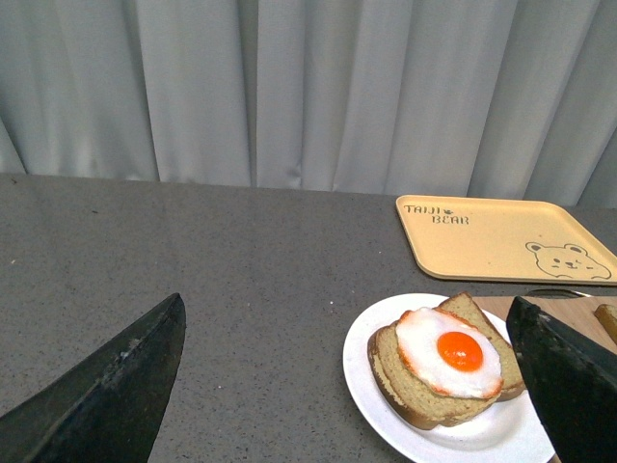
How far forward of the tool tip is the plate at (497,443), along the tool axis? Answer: 11.4 centimetres
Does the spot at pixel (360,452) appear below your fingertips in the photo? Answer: Yep
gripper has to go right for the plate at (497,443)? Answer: Yep
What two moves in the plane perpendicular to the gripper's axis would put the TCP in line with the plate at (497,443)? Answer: Right by 15.1 centimetres and down by 24.6 centimetres
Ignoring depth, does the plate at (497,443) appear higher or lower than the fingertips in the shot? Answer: Lower
